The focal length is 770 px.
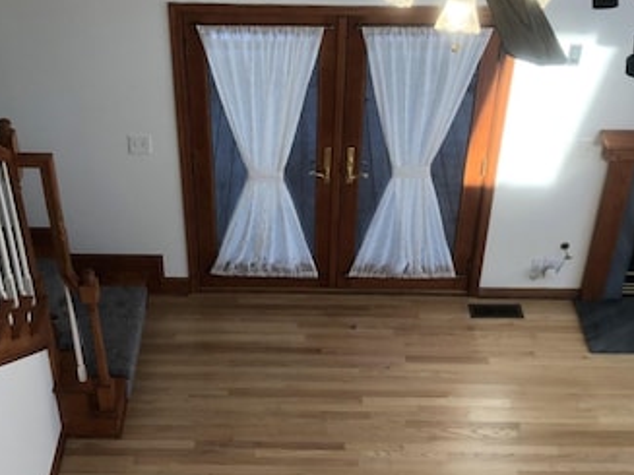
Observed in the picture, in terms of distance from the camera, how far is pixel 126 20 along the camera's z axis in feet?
14.2

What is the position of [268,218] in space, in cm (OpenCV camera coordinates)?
(-33, -13, 515)

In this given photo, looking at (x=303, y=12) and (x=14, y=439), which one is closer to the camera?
(x=14, y=439)

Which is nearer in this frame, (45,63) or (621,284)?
(45,63)

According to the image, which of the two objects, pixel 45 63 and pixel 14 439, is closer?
pixel 14 439

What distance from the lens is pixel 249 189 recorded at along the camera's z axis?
16.5 feet

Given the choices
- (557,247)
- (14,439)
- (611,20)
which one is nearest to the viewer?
(14,439)

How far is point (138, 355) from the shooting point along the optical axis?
482 centimetres

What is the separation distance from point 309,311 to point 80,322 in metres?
1.55

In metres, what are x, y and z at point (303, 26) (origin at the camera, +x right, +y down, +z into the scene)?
(-0.08, -1.22, 4.47)

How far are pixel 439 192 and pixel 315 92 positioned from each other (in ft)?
3.56

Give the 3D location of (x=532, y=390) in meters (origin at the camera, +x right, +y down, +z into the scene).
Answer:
(1.31, 0.94, 4.77)

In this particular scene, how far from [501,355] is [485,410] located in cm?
50

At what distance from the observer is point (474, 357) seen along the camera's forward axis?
4987 mm

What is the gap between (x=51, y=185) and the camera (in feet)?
11.6

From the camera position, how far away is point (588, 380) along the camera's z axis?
4.85 metres

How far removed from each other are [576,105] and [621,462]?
2073 millimetres

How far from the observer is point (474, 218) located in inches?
204

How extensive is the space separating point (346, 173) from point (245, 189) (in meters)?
0.66

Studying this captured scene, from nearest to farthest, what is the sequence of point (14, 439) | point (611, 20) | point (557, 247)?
point (14, 439), point (611, 20), point (557, 247)

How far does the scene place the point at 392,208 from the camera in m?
5.17

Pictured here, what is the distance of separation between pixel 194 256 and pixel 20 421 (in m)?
1.92

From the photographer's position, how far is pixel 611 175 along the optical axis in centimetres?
493
